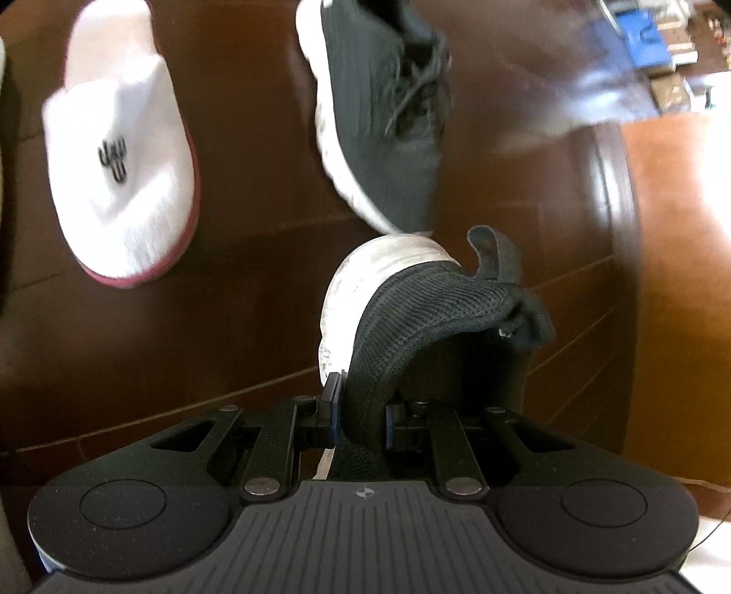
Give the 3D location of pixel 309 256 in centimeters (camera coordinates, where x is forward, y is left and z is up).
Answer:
(25.3, 4.1, 3.6)

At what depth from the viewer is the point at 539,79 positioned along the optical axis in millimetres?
434

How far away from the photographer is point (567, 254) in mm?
468

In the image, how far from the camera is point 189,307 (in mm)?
209

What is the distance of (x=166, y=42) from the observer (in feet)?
0.562

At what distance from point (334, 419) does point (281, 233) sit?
0.564 ft

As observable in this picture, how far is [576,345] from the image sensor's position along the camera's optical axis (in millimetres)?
504

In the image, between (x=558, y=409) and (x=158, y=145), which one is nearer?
(x=158, y=145)

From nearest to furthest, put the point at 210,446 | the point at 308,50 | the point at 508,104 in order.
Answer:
the point at 210,446, the point at 308,50, the point at 508,104

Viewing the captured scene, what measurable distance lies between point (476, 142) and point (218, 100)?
277 mm

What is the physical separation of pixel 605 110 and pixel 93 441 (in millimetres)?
1126

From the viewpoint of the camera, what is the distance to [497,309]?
0.095 m

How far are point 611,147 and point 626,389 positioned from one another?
64.5 cm

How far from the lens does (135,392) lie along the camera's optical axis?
18.9 centimetres

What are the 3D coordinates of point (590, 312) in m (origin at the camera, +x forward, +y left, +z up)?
(0.531, -0.417, -0.017)

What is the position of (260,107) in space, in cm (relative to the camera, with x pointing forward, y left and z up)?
(22.1, 8.0, 15.0)

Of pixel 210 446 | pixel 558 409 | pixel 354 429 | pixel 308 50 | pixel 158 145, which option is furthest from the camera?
pixel 558 409

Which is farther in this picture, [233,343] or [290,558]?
[233,343]

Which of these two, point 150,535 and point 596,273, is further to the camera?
point 596,273

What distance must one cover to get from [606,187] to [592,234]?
17.2 centimetres

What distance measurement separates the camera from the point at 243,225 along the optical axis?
8.87 inches

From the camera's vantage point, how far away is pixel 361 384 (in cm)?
10.8

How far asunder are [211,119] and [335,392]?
21.1 cm
